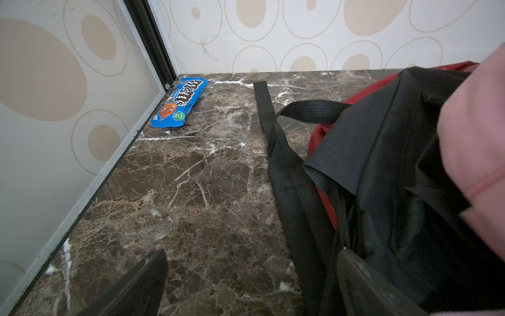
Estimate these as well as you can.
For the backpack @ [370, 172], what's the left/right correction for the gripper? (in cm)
Right: 9.3 cm.
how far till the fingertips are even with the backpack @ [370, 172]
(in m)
About 0.054 m.
